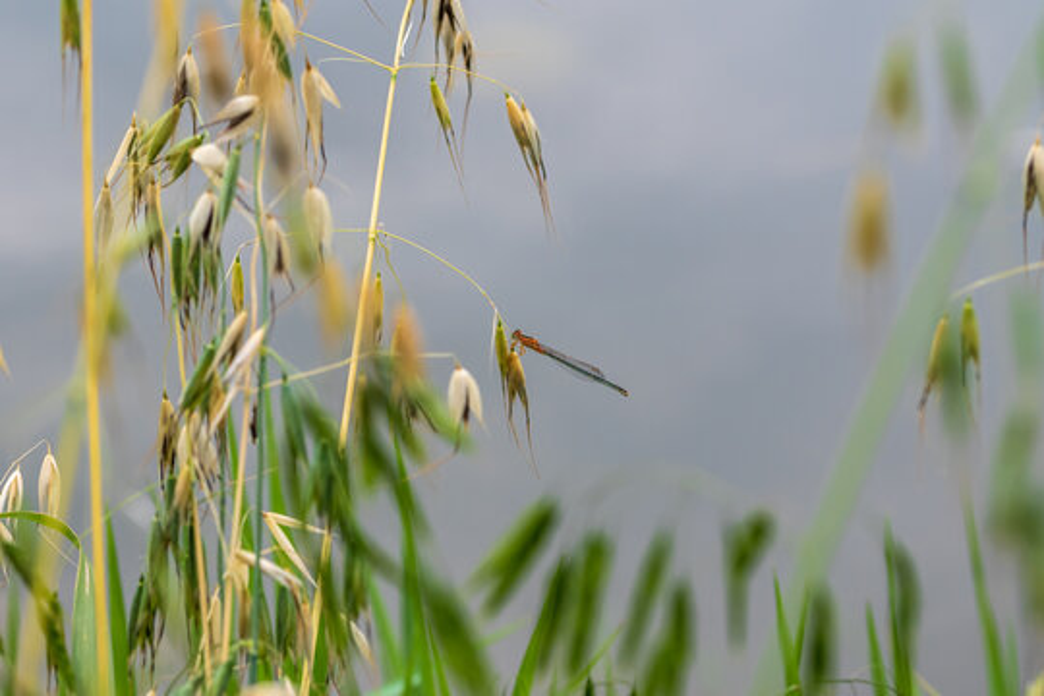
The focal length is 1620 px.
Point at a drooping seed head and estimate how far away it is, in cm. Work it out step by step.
Location: (318, 219)
Endpoints: (312, 184), (325, 254)
Size in pixels = √((325 - 312)² + (254 - 184)²) = 71 px
Real size ≈ 1.5 cm
Distance = focal length · real size / size in pixels = 1620 · 1.5 / 71 = 34.2 cm
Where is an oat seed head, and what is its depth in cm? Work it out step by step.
Location: (49, 486)
Endpoints: (49, 453), (49, 513)
Size in pixels = 513 - 453 = 60 px
Real size ≈ 1.6 cm
Distance = focal length · real size / size in pixels = 1620 · 1.6 / 60 = 43.2 cm
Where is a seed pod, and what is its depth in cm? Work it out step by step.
Location: (530, 151)
Endpoints: (507, 93), (553, 231)
Size in pixels = √((553 - 507)² + (231 - 93)²) = 145 px
Real size ≈ 3.7 cm
Distance = focal length · real size / size in pixels = 1620 · 3.7 / 145 = 41.3 cm
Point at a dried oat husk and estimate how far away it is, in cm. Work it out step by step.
Location: (316, 109)
Endpoints: (306, 58), (323, 171)
Size in pixels = √((323 - 306)² + (171 - 58)²) = 114 px
Real size ≈ 2.6 cm
Distance = focal length · real size / size in pixels = 1620 · 2.6 / 114 = 36.9 cm
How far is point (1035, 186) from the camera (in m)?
0.34
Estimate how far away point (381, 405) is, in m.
0.33
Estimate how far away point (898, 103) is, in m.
0.26
